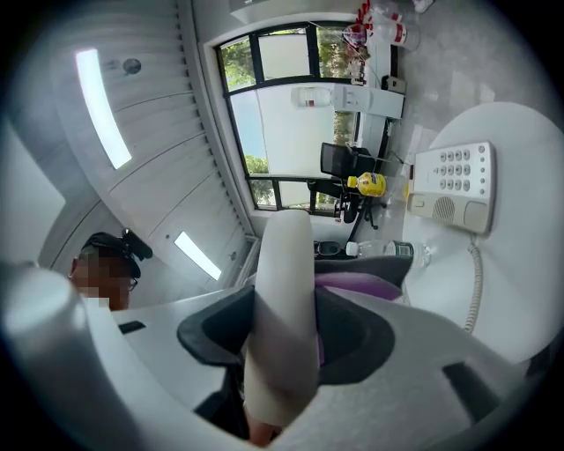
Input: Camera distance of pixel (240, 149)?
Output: Around 2.46 m.
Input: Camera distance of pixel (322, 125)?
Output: Around 1.86 m.
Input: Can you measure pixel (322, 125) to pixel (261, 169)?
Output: Around 1.51 m.
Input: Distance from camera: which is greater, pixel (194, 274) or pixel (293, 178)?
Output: Pixel (293, 178).
